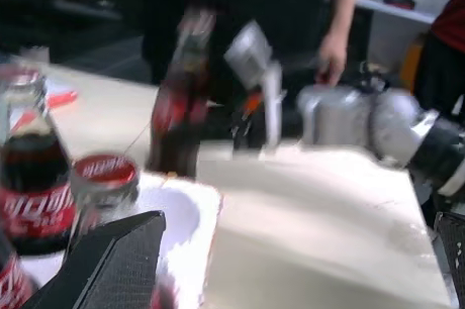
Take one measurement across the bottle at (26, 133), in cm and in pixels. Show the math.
True size: about 12.4 cm
Opposite edges: (18, 67), (41, 253)
Apparent size = sqrt((41 - 18)^2 + (253 - 67)^2) = 187 px
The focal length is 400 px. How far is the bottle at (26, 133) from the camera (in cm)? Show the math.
Distance from the camera = focal length * true size / apparent size = 400 * 12.4 / 187 = 26.5 cm
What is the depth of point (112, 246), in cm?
7.3
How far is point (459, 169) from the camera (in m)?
0.35
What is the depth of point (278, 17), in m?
0.88
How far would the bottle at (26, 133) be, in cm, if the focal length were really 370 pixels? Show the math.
Distance from the camera = focal length * true size / apparent size = 370 * 12.4 / 187 = 24.5 cm
